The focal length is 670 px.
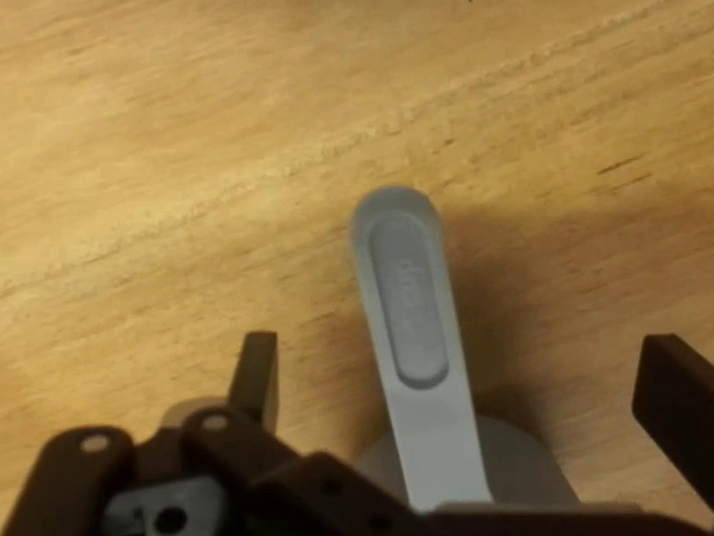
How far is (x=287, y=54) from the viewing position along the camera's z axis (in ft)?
0.586

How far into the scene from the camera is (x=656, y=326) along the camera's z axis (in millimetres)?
211

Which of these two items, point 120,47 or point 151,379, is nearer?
point 120,47

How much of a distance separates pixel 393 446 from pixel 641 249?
0.095 meters

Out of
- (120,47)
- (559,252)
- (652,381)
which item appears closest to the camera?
(652,381)

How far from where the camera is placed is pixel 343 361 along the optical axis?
0.216m

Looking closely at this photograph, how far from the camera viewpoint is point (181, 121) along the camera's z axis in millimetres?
185

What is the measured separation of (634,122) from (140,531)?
159 millimetres

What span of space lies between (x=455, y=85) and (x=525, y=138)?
0.025m

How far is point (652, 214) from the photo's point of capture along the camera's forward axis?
0.647 ft

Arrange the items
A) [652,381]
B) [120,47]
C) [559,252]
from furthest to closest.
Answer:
[559,252] > [120,47] > [652,381]

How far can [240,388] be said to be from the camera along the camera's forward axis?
0.419 feet

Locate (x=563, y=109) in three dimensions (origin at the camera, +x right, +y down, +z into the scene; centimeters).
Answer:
(5.6, -4.3, 18.5)

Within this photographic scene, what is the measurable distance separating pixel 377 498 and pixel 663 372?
90 millimetres

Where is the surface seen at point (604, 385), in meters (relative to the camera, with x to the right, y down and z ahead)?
(0.079, 0.038, 0.220)

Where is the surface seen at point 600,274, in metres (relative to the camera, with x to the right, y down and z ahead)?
(0.072, 0.002, 0.204)

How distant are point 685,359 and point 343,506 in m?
0.091

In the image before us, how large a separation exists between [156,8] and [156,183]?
0.047 metres

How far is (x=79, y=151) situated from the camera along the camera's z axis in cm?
18.8

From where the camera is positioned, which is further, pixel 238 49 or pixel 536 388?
pixel 536 388

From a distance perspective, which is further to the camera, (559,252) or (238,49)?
(559,252)

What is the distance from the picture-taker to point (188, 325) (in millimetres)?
210

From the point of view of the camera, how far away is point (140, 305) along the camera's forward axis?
0.681 feet
